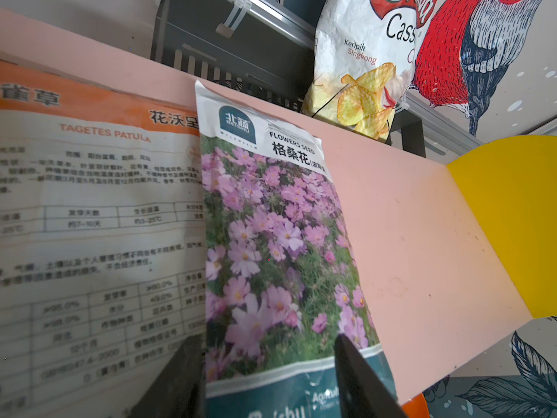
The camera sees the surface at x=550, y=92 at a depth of 20.9 inches.
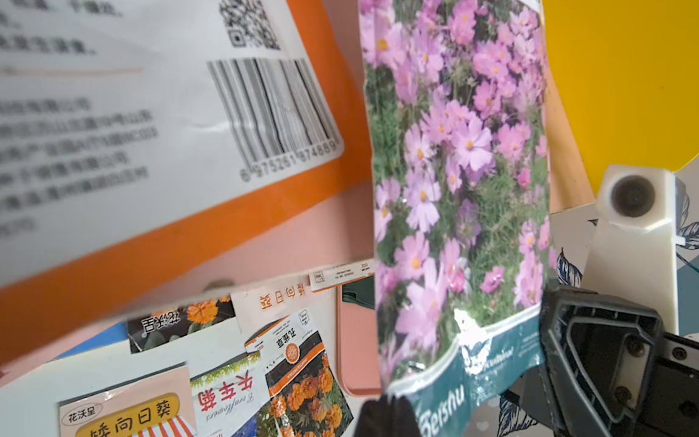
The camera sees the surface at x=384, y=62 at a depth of 3.8 inches.
